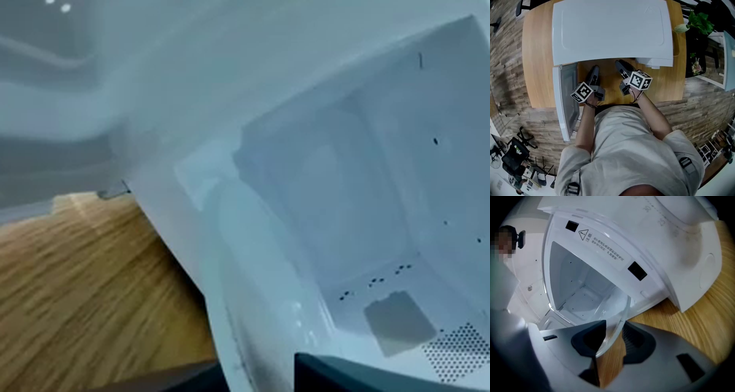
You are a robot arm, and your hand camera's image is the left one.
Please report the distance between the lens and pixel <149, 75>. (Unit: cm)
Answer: 6.8 cm.
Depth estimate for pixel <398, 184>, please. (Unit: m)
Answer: 0.310 m.
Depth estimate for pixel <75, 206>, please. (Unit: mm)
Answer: 107 mm.
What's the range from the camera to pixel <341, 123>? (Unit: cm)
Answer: 32.0 cm.
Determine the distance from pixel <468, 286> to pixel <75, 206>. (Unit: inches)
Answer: 14.3 in.
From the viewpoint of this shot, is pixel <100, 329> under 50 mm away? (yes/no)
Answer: No.
